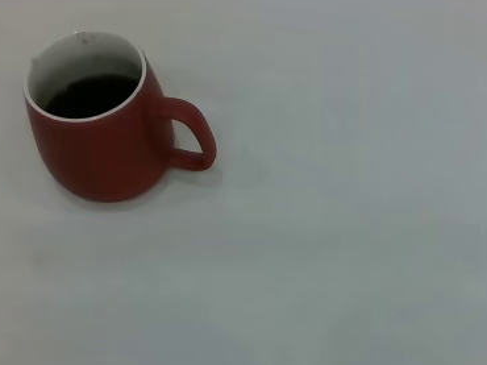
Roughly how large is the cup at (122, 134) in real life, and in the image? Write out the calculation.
Actual span ≈ 11.5 cm
Endpoints: (82, 31), (145, 191)
Span in the image = √((145 − 82)² + (191 − 31)²) = 172 px
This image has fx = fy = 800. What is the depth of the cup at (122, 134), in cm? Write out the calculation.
Depth = focal length × actual span / span in the image = 800 × 11.5 / 172 = 53.5 cm
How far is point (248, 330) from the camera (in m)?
0.53
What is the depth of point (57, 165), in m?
0.55
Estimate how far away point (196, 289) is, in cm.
54.0
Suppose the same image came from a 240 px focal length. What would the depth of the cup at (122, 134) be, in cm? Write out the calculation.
Depth = focal length × actual span / span in the image = 240 × 11.5 / 172 = 16.0 cm
